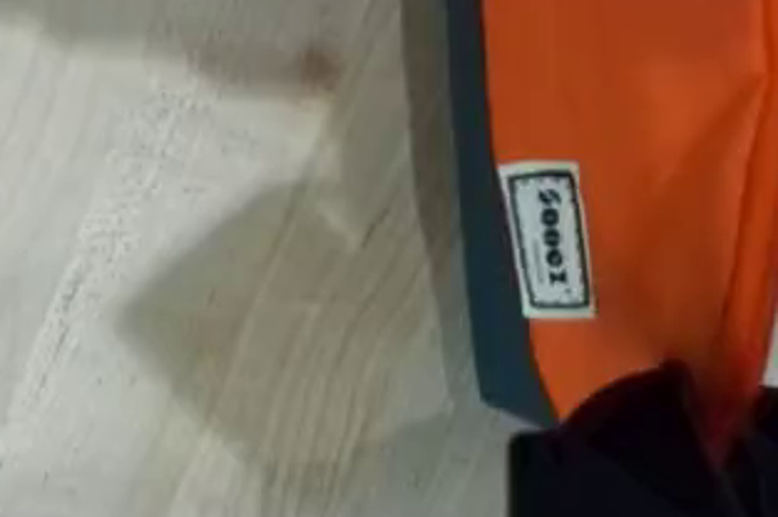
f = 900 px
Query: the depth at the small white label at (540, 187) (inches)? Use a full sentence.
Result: The small white label at (540, 187) has a depth from the camera of 8.3 inches.
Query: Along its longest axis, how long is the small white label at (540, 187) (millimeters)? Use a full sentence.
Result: The overall length of the small white label at (540, 187) works out to 36 millimeters.
